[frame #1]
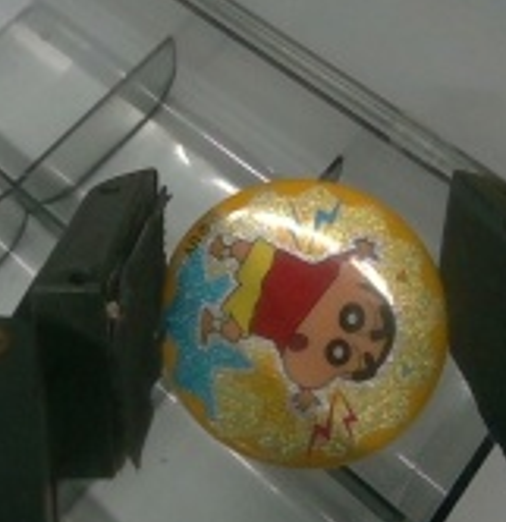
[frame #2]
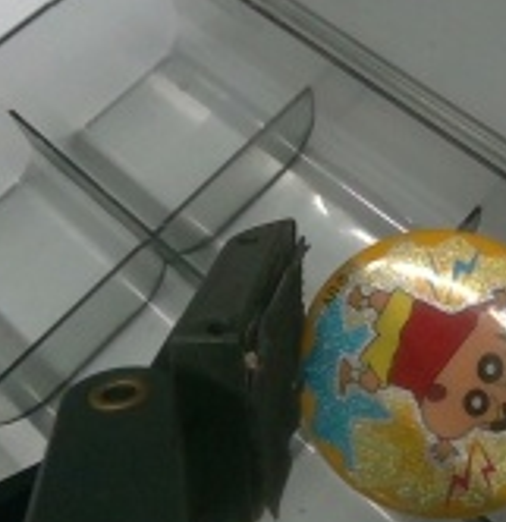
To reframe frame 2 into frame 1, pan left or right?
right
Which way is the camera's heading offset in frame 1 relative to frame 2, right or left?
right
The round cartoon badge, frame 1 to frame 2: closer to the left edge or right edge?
right edge
